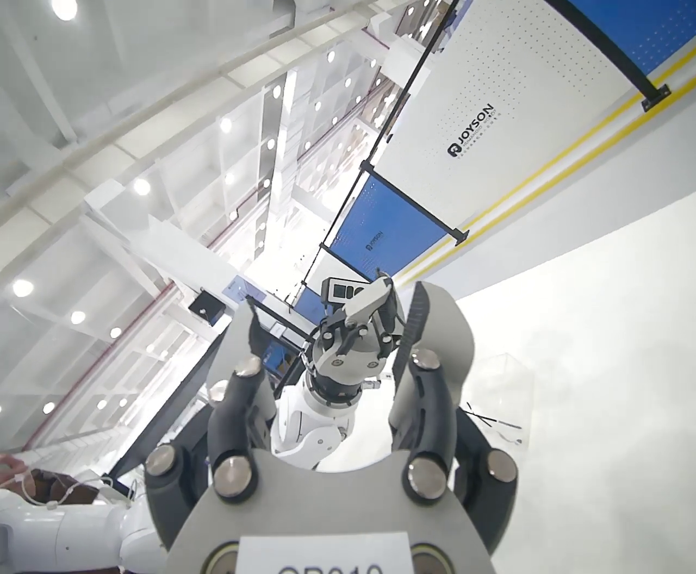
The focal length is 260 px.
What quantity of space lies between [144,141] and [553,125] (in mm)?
3367

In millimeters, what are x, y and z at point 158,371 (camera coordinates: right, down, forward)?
(-3082, 1458, 4516)

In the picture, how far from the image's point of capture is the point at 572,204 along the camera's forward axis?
47.84 inches

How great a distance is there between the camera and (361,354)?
0.24 meters

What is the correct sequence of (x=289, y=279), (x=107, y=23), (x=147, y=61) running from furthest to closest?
(x=289, y=279), (x=147, y=61), (x=107, y=23)

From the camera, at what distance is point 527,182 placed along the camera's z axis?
1.60 metres

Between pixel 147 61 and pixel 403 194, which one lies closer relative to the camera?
pixel 403 194

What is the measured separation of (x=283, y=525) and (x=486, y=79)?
1911mm

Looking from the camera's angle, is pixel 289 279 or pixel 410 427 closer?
pixel 410 427

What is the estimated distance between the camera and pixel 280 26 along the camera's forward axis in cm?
364.4

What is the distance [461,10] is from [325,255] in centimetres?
237.8

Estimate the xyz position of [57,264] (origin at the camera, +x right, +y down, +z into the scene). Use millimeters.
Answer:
(-2730, -226, 2454)

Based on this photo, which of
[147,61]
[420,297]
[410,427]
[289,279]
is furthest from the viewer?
[289,279]

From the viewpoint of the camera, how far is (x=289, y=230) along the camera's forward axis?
5447 mm

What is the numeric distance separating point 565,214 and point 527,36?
887 millimetres

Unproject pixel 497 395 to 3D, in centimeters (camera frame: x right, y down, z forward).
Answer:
(20.4, 14.1, 33.3)

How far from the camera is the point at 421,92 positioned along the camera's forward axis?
152.6 cm

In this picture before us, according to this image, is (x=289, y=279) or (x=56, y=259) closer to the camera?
(x=56, y=259)

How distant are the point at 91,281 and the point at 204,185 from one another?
176.8 centimetres

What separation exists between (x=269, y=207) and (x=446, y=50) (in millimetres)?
4205

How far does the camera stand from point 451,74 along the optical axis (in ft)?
4.55

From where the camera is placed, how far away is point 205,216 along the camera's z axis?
3.96 m

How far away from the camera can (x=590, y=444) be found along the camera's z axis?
0.690ft
